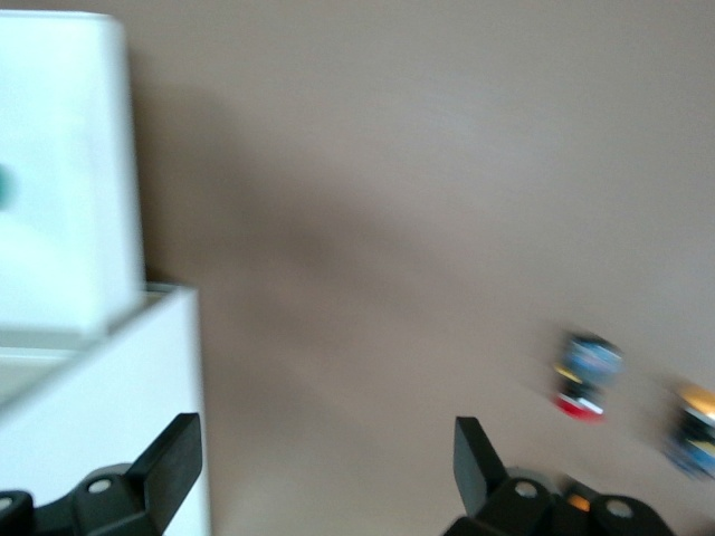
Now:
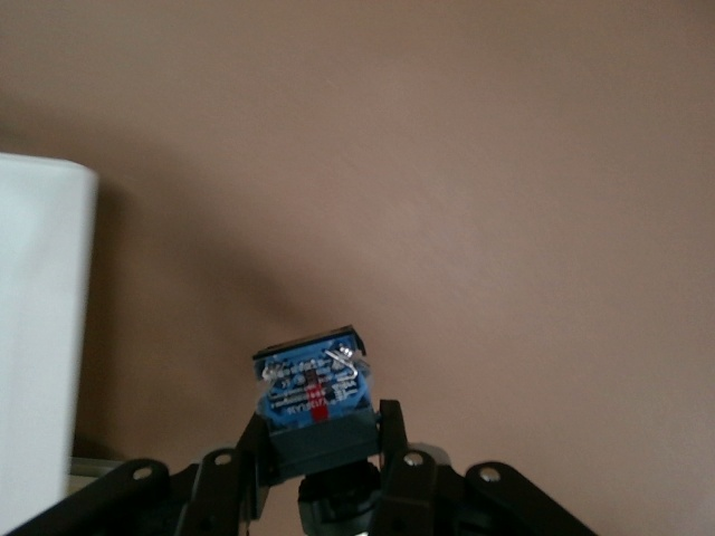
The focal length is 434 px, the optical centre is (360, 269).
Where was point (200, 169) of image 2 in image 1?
[192, 24]
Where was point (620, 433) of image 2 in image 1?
[573, 228]
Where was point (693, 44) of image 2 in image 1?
out of view
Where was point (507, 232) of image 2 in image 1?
[465, 53]
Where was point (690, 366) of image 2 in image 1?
[636, 164]
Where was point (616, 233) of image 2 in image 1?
[566, 44]
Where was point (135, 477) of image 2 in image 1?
on the gripper
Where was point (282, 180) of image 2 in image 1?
[262, 26]
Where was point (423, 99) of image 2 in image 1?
out of view
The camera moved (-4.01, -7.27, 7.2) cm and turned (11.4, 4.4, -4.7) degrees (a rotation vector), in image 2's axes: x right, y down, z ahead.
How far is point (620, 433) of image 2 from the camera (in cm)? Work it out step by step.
Same point in image 1: (573, 228)
Lens distortion: small
Corrected for the turn = (573, 228) rotated by (-11.4, -4.4, 4.7) degrees = (533, 330)
Shift in y = 330 - 433 = -103 px
Pixels from centre = 330 - 269 = 61 px
Depth = (focal length * move down - pixels from centre * move ahead) / shift = (434 * (-7.27) - 61 * 7.2) / (-103) = (-3155.18 - 439.2) / (-103) = -3594.38 / (-103) = 34.9 cm
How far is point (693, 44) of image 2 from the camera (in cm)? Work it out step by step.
Same point in image 1: out of view, so can't triangulate
Depth: about 31.8 cm
